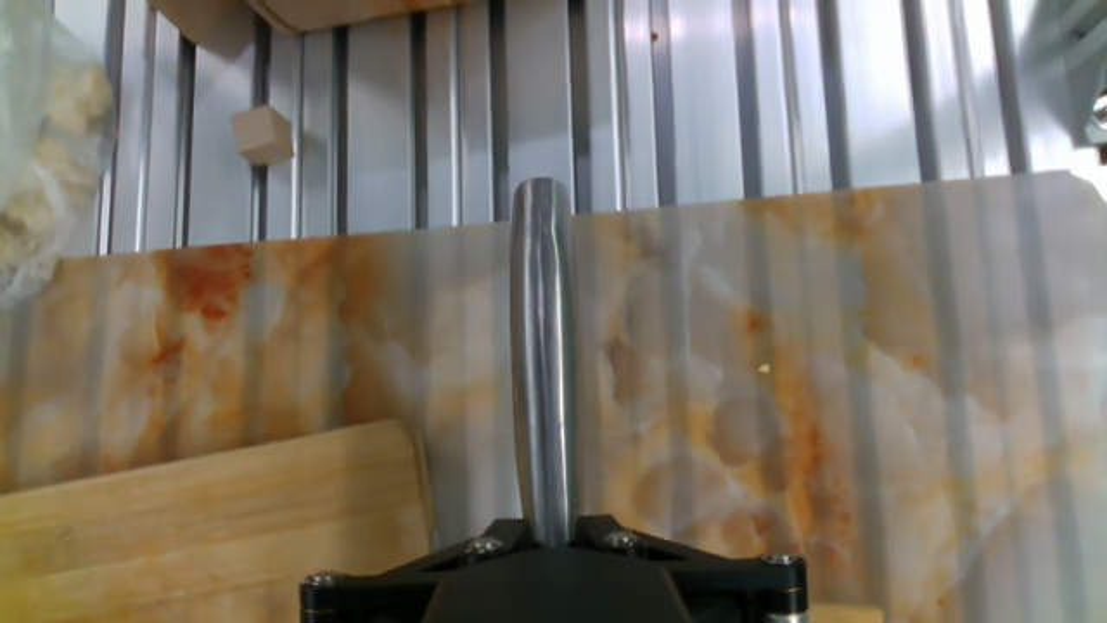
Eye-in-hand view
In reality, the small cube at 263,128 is 2.5 centimeters wide.
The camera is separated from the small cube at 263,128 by 37.3 centimeters.
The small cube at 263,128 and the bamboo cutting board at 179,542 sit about 19.3 centimeters from each other.
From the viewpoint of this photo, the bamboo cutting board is 34.8 centimeters away.
